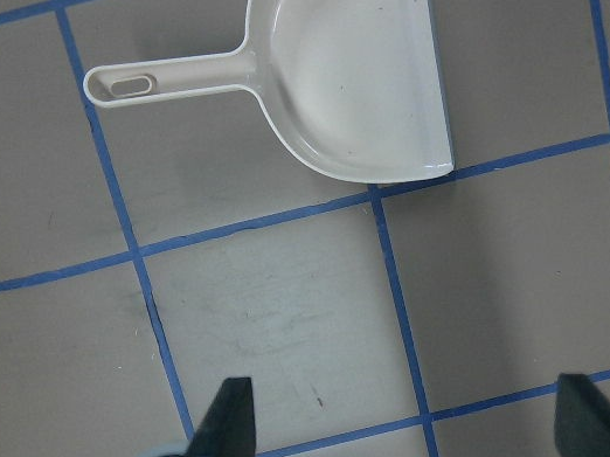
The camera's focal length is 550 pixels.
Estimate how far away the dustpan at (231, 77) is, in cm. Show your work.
True size ≈ 29.7 cm
Edges: (85, 77), (439, 77)
Size in the image = 439 − 85 = 354 px
Distance from the camera = focal length × true size ÷ size in the image = 550 × 29.7 ÷ 354 = 46.1 cm
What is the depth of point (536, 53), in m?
0.510
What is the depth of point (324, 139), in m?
0.513
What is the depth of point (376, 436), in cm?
56.6
